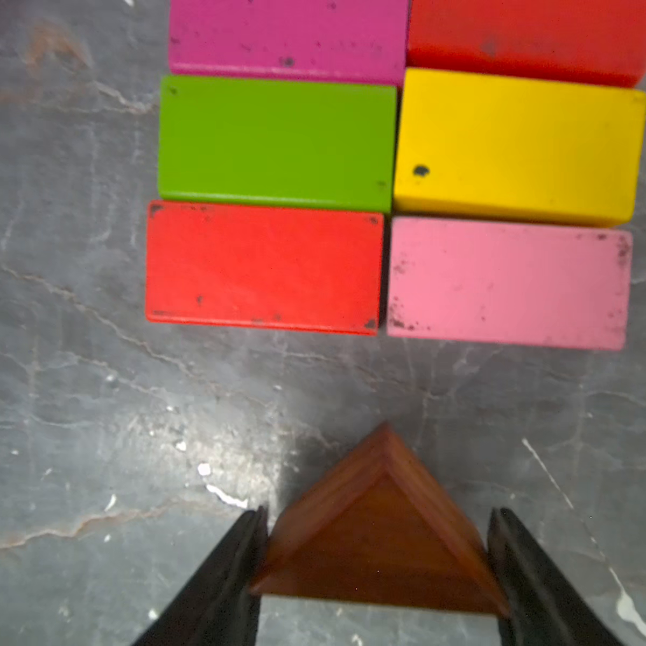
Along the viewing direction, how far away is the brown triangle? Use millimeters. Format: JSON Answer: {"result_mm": 77}
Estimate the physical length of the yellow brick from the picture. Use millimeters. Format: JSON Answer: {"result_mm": 60}
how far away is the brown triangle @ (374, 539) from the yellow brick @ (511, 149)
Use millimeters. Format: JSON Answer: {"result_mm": 91}
